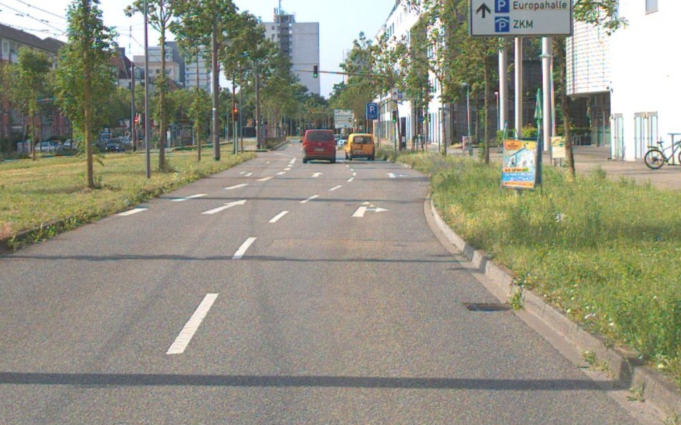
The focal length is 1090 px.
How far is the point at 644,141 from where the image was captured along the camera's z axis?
48932mm

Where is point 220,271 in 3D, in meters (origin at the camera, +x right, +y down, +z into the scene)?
(-1.35, 0.64, 12.39)

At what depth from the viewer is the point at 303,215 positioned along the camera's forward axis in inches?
827

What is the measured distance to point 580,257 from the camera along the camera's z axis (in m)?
11.4

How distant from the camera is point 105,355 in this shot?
7708mm

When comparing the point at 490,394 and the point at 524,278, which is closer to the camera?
the point at 490,394

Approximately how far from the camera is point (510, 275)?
37.5ft

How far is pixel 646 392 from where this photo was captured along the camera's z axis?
6.62 m

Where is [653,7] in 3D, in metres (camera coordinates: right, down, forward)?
(13.67, -8.57, 47.14)

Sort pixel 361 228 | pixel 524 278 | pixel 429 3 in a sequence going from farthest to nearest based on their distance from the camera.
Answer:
1. pixel 429 3
2. pixel 361 228
3. pixel 524 278

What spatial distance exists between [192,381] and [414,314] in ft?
10.3

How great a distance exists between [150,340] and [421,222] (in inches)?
463

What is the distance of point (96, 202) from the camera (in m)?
21.5

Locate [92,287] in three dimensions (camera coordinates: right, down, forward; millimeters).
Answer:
(-2505, 725, 11048)

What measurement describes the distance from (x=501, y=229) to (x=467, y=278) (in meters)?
2.85

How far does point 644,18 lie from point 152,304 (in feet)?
139

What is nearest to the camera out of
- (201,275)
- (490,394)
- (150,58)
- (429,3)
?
(490,394)

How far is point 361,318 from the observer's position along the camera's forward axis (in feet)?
30.8

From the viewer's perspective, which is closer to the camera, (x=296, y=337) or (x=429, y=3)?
(x=296, y=337)

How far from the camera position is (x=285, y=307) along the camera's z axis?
992 cm

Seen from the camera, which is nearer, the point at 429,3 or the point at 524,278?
the point at 524,278

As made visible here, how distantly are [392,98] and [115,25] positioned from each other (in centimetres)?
4935

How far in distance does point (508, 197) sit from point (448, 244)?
12.5ft
